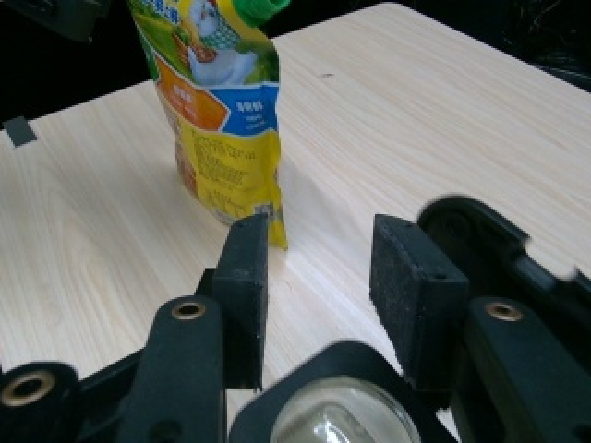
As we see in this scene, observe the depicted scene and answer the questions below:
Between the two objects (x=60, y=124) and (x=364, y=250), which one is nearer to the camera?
(x=364, y=250)

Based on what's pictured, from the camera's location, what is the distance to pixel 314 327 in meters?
0.266

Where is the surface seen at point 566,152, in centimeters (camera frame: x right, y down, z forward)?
(25.9, -6.6, 38.8)

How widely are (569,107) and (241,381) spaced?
494 mm

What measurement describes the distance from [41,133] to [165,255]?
20.8 centimetres

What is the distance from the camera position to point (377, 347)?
0.259 metres

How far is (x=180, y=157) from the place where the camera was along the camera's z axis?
0.313 m

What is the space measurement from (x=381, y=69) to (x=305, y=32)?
126 mm

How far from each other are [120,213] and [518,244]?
294mm

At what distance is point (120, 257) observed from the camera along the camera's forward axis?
297 millimetres

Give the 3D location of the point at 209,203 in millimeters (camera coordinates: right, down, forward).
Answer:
(-65, -13, 300)

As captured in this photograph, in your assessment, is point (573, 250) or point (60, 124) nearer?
point (573, 250)

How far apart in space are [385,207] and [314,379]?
0.198 m

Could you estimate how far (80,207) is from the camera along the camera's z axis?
1.072 feet

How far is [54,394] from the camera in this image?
54 mm

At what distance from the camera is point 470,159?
37.6cm

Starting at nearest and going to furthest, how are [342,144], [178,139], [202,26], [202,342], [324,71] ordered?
1. [202,342]
2. [202,26]
3. [178,139]
4. [342,144]
5. [324,71]

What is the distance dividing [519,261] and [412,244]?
0.047 meters

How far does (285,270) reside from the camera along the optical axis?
294 mm

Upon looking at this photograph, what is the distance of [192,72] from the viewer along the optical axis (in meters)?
0.212

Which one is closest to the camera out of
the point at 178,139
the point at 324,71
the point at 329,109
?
the point at 178,139

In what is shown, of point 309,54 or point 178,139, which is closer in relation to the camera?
point 178,139

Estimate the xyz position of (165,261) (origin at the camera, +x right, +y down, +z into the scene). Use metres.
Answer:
(-0.097, 0.029, 0.296)
